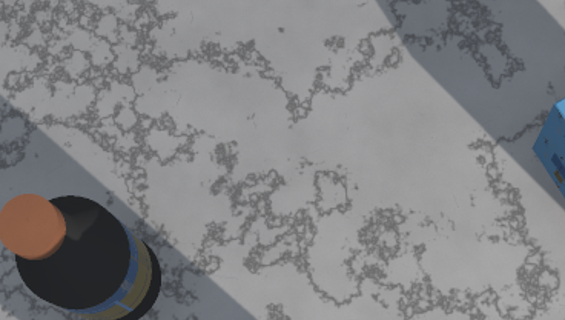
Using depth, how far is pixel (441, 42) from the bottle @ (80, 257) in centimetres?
30.4 centimeters
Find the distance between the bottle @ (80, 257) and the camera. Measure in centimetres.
73.3 centimeters
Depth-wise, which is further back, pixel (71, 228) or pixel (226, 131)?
Pixel (226, 131)
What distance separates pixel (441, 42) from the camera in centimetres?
92.2 centimeters
